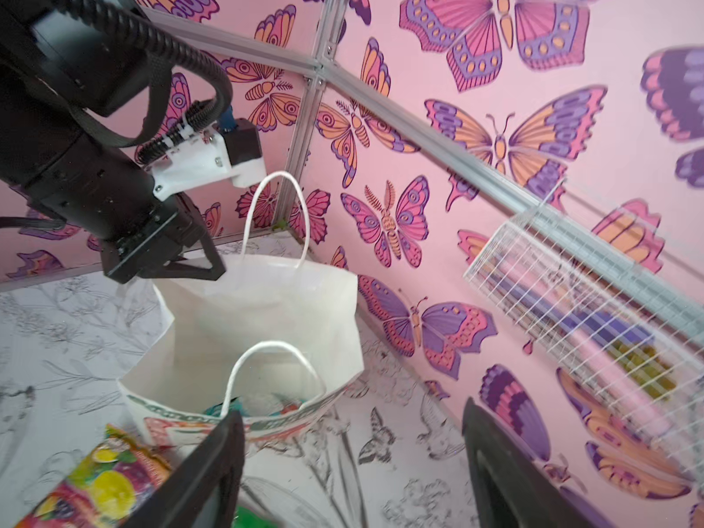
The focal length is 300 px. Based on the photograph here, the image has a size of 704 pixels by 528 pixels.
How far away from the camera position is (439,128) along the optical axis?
52.4 cm

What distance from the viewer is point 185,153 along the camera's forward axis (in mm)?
230

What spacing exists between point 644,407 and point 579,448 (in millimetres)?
284

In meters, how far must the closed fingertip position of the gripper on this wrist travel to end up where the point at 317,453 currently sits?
0.45

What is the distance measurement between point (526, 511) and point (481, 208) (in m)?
0.50

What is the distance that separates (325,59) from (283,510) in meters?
0.75

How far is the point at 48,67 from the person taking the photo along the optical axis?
0.15 metres

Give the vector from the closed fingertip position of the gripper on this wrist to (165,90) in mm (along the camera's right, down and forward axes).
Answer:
(-111, -145, 80)

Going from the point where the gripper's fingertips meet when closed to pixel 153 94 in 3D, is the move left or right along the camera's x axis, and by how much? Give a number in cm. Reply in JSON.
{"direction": "left", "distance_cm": 11.7}

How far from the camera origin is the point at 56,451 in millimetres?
372

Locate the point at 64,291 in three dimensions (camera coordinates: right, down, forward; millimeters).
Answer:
(-483, 43, 505)

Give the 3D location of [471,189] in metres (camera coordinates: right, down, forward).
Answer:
(0.207, -0.121, 0.513)

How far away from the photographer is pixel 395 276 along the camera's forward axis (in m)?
0.67

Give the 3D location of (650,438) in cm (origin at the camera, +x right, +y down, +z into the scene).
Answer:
(27.1, 14.7, 27.1)

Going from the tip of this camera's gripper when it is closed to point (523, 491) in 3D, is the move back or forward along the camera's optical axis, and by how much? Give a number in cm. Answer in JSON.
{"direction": "back", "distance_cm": 3.0}

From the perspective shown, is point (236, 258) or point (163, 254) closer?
point (163, 254)

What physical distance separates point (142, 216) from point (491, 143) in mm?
481

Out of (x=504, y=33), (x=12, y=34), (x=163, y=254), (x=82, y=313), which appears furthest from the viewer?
(x=82, y=313)

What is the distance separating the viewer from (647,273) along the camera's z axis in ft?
1.18

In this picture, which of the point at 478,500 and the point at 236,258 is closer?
the point at 478,500

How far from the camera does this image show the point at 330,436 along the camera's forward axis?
499 mm

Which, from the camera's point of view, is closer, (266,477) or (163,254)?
(163,254)

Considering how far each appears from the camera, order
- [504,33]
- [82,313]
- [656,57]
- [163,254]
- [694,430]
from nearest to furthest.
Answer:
[163,254], [694,430], [656,57], [504,33], [82,313]

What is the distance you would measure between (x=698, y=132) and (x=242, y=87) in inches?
27.07

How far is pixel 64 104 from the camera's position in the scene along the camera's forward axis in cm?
17.1

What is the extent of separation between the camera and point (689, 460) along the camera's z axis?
0.26 m

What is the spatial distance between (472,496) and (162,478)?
0.48 m
